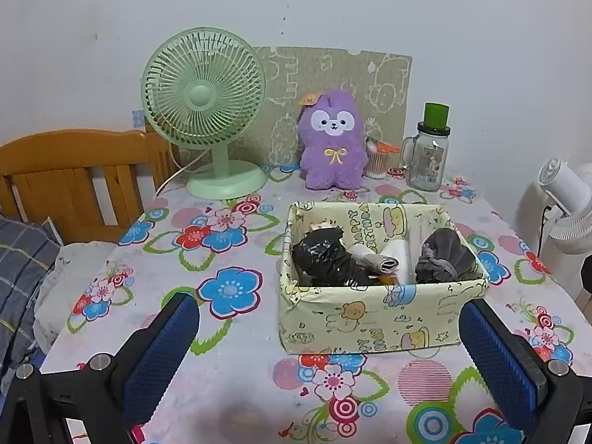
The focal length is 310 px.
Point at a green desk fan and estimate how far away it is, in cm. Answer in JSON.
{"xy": [207, 110], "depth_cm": 46.7}
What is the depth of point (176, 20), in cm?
56.8
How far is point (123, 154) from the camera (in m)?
0.671
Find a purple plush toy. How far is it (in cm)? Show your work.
Position in the image: (331, 140)
Endpoints: (302, 142), (363, 138)
Apparent span = √((363 − 302)² + (142 − 138)²) = 61 px
Actual span ≈ 13.0 cm
Depth = focal length × actual span / apparent span = 310 × 13.0 / 61 = 66.1 cm
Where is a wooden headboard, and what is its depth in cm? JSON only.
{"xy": [64, 171], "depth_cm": 66.7}
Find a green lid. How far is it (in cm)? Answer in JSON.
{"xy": [437, 116], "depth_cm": 59.8}
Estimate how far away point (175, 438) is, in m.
0.195
